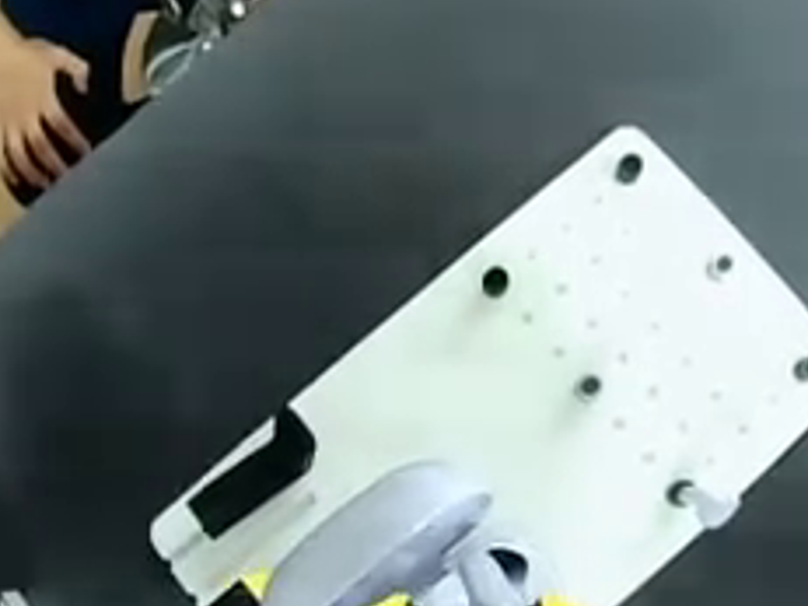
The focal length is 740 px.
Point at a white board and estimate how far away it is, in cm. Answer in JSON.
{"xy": [634, 292], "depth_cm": 32.2}
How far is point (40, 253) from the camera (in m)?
0.35
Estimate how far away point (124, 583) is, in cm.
31.5
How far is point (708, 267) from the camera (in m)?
0.32
